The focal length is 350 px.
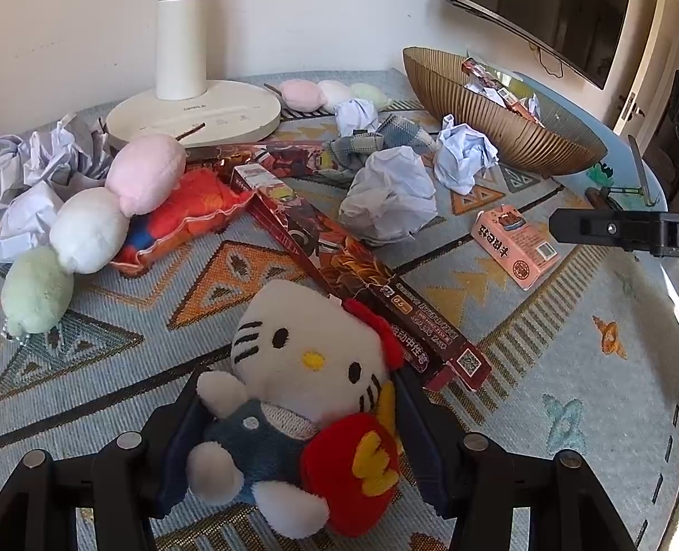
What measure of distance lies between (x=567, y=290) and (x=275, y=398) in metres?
0.224

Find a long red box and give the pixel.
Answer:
(360, 292)

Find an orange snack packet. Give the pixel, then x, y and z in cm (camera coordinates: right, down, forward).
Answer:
(187, 213), at (-7.4, -3.1, 15.6)

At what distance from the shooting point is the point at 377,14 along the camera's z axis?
15.19 inches

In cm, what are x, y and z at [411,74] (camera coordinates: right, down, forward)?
(8.0, -21.1, 31.5)

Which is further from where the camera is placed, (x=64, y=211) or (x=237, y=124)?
(x=237, y=124)

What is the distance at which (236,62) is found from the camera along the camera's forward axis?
0.339 m

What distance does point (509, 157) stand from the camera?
294 millimetres

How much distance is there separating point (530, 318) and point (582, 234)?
0.200 feet

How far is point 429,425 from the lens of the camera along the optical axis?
0.270 ft

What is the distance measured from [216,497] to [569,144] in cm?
34.2

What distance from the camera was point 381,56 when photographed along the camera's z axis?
44.9 centimetres

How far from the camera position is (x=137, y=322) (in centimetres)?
13.3

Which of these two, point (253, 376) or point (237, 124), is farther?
point (237, 124)

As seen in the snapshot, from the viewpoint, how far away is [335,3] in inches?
13.50

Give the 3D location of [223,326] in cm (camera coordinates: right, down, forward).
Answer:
(-5.0, 2.2, 14.3)

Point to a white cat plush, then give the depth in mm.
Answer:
(298, 392), 96 mm

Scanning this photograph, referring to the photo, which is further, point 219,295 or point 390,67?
point 390,67

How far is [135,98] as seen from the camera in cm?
25.7
